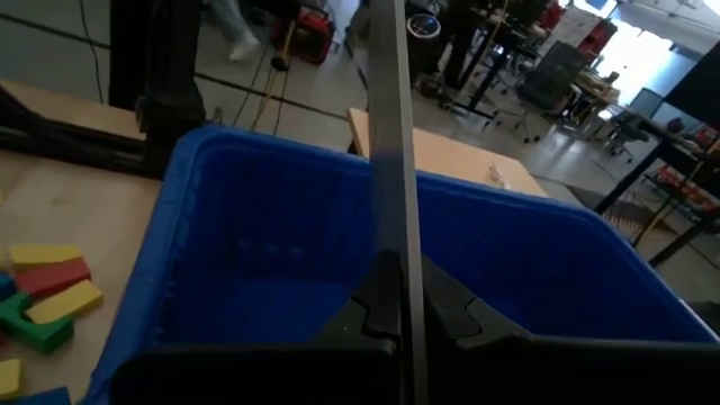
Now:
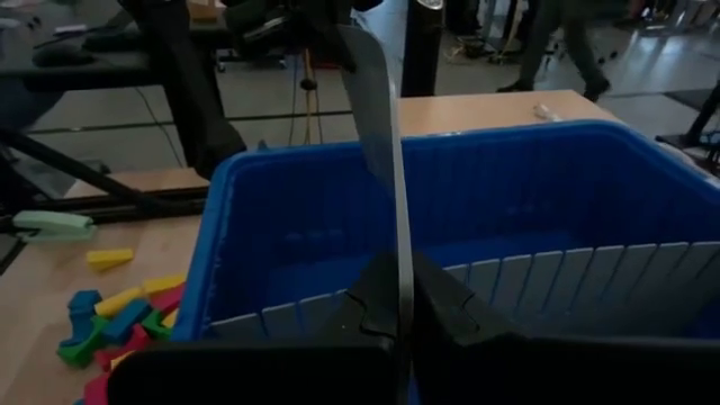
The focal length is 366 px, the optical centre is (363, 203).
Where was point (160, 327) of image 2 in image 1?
[23, 321]
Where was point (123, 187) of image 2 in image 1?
[19, 105]
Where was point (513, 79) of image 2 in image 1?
[454, 128]
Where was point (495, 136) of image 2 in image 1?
[497, 199]
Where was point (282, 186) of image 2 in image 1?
[262, 182]
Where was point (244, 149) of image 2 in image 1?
[204, 117]
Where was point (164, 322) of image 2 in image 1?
[30, 312]
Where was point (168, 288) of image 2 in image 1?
[48, 263]
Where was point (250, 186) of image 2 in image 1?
[224, 171]
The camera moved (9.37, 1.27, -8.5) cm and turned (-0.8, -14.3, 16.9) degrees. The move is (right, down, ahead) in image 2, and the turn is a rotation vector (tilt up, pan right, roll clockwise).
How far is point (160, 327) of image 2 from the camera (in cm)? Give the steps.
Match in image 1: (23, 321)
Lens distortion: small
Corrected for the turn = (23, 321) rotated by (0.8, 14.3, -16.9) degrees = (201, 364)
Disparity in x = 201 − 160 = 41 px
Pixels from centre = 201 − 363 = -162 px
Depth = (focal length × move right − pixels from centre × move ahead) / disparity = (366 × 9.37 − (-162) × (-8.5)) / 41 = (3429.42 − 1377) / 41 = 2052.42 / 41 = 50.1 cm
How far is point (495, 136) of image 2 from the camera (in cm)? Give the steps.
Match in image 1: (497, 199)
Lens distortion: small
Corrected for the turn = (497, 199) rotated by (0.8, 14.3, -16.9) degrees = (603, 134)
Disparity in x = 603 − 495 = 108 px
Pixels from centre = 603 − 363 = 240 px
Depth = (focal length × move right − pixels from centre × move ahead) / disparity = (366 × 9.37 − 240 × (-8.5)) / 108 = (3429.42 − (-2040)) / 108 = 5469.42 / 108 = 50.6 cm
